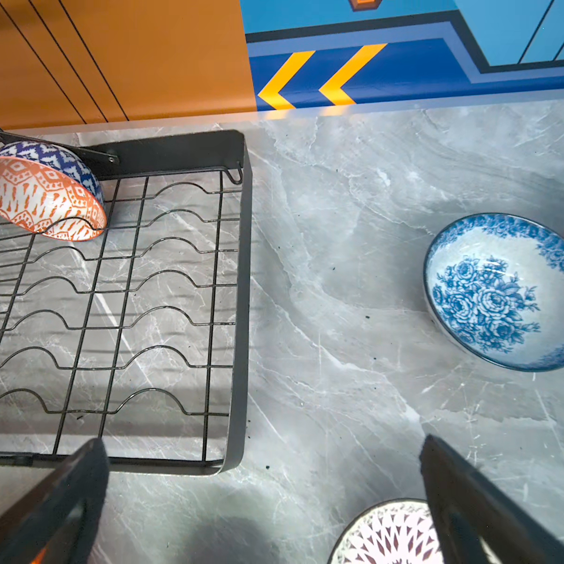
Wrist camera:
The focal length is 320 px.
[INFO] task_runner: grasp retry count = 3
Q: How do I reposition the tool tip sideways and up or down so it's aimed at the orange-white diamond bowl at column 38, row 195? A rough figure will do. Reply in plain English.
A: Jog 0.24 m left and 0.00 m up.
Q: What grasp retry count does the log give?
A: 3 retries
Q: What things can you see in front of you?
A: I can see a black wire dish rack, some patterned bowls and a grey marbled surface with a colourful panel behind it.
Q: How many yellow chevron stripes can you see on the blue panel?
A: Two
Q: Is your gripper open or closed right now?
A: The gripper is open.
